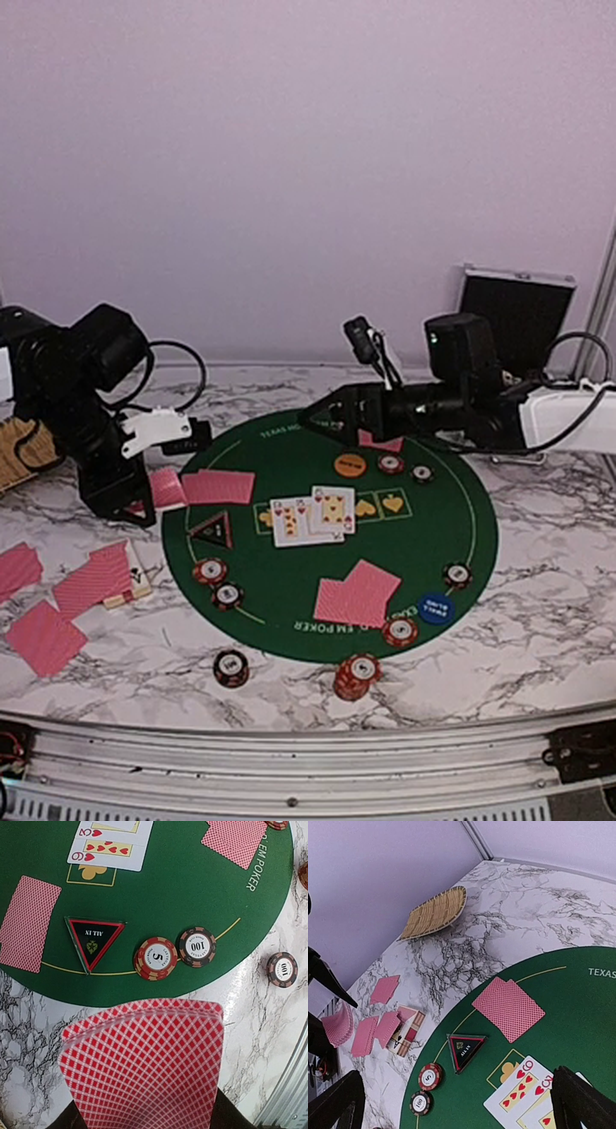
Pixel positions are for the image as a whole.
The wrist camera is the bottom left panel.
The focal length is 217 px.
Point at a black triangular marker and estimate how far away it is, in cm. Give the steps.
Position in the image: (94, 939)
Edge pixels: (91, 971), (95, 921)
Size in the image = sqrt((95 - 91)**2 + (971 - 921)**2) = 50 px
Physical size ~ 5.3 cm
Distance from the camera = focal length * physical size / size in the image = 217 * 5.3 / 50 = 23.0 cm
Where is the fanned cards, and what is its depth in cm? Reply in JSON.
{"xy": [144, 1068], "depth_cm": 6.6}
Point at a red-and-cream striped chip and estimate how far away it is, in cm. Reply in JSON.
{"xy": [157, 957], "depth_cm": 21.7}
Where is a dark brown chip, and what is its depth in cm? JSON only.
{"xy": [197, 947], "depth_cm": 21.8}
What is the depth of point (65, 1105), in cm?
25.3
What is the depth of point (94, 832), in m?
0.21
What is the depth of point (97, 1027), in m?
0.06
